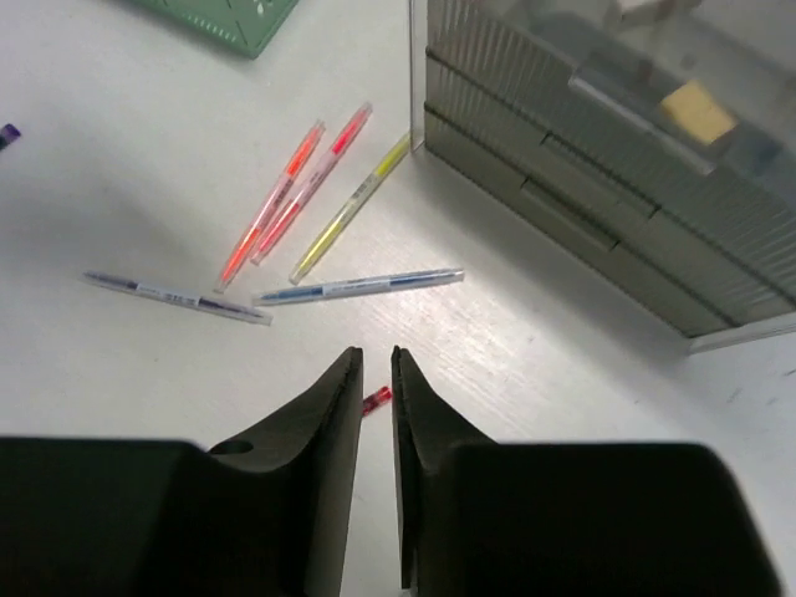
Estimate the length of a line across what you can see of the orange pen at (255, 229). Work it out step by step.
Actual size ~ 15.3 cm
Edge pixels: (216, 291), (323, 124)
Size in the image = sqrt((323 - 216)**2 + (291 - 124)**2) = 198 px
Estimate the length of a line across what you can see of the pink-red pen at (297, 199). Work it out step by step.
Actual size ~ 15.3 cm
Edge pixels: (252, 260), (370, 105)
Size in the image = sqrt((370 - 252)**2 + (260 - 105)**2) = 195 px
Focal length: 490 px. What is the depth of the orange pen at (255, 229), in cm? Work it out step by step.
Distance from the camera = focal length * actual size / size in the image = 490 * 15.3 / 198 = 37.9 cm
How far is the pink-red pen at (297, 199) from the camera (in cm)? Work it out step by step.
Distance from the camera = focal length * actual size / size in the image = 490 * 15.3 / 195 = 38.4 cm
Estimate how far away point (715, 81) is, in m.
0.245
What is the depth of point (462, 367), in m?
0.339
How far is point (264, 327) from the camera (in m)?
0.351
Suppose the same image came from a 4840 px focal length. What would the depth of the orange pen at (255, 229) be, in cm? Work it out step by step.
Distance from the camera = focal length * actual size / size in the image = 4840 * 15.3 / 198 = 374.0 cm
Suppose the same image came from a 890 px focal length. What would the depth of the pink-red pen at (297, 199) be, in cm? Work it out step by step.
Distance from the camera = focal length * actual size / size in the image = 890 * 15.3 / 195 = 69.8 cm
